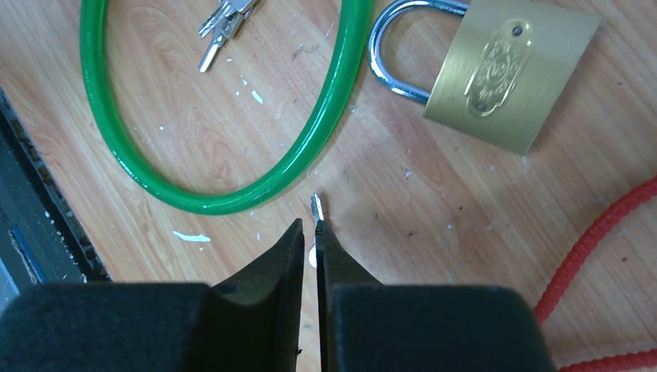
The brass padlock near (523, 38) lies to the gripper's right.
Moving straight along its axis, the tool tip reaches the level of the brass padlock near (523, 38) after 1 inch.
